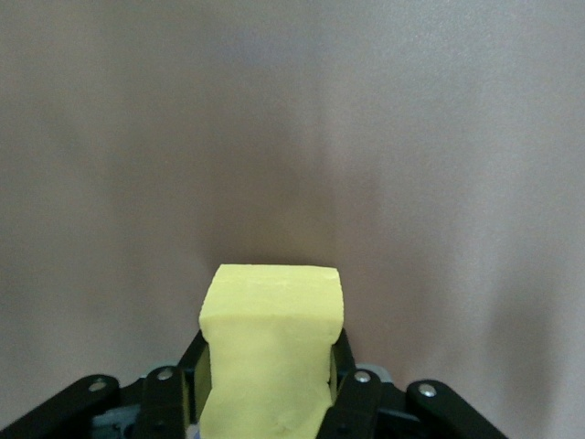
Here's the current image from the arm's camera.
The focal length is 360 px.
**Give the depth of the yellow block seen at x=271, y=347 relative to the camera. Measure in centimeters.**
13.8

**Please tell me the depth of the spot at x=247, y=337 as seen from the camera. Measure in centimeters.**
13.8

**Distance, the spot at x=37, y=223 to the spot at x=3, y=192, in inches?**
1.0

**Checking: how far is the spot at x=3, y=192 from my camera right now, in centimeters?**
20.9

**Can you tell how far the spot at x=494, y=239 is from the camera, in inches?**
7.1

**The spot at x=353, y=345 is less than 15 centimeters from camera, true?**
no

